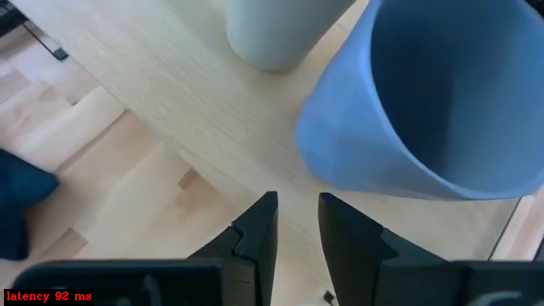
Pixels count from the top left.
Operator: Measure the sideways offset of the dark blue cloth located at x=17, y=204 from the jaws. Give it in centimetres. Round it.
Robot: Should be 24 cm left.
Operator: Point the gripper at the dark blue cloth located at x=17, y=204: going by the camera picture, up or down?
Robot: Down.
